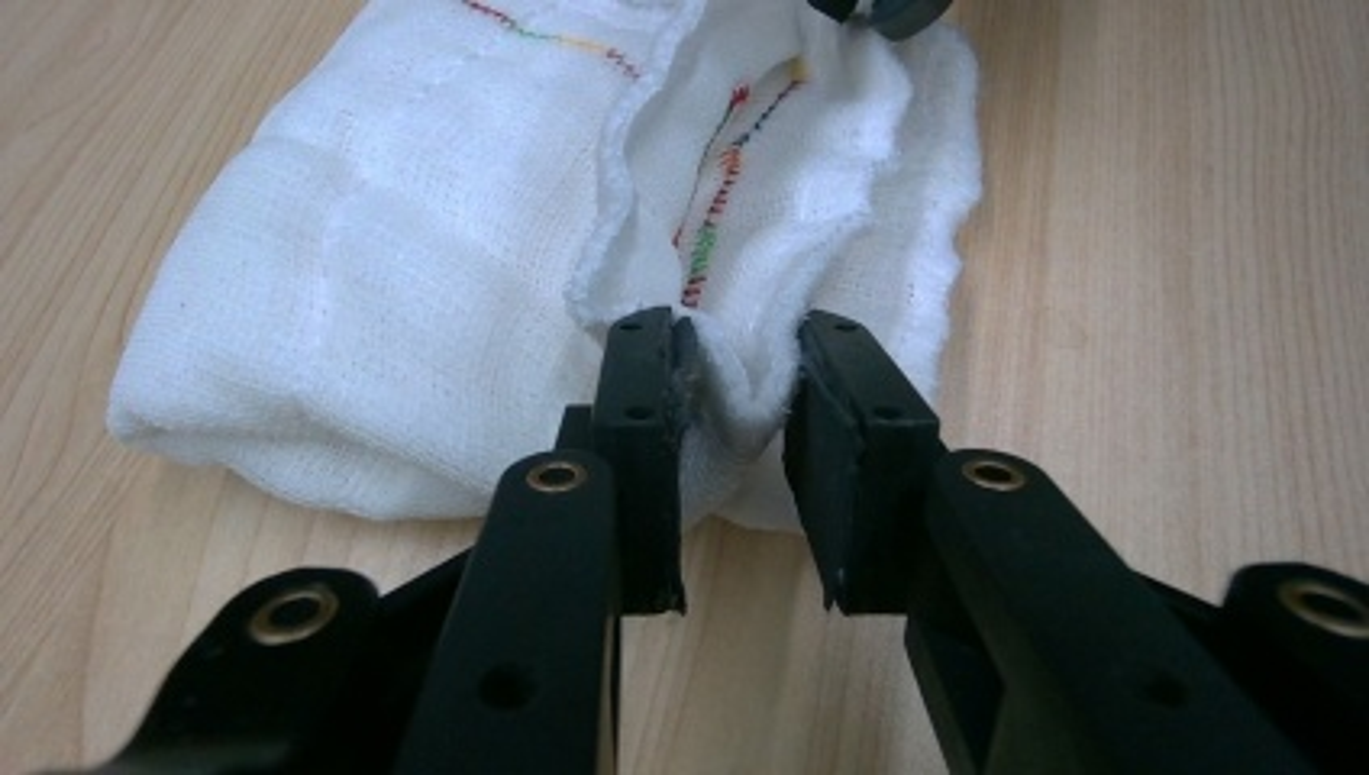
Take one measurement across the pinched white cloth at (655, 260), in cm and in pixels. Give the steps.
True size ~ 13.2 cm
Edges: (168, 252), (956, 266)
Size in pixels = sqrt((956 - 168)**2 + (266 - 252)**2) = 788 px
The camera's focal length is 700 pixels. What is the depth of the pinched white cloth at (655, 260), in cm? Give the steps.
Depth = focal length * true size / size in pixels = 700 * 13.2 / 788 = 11.7 cm
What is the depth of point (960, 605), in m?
0.069
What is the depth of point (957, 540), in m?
0.066
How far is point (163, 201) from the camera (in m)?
0.181
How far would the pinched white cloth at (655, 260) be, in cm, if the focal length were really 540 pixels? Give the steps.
Depth = focal length * true size / size in pixels = 540 * 13.2 / 788 = 9.0 cm
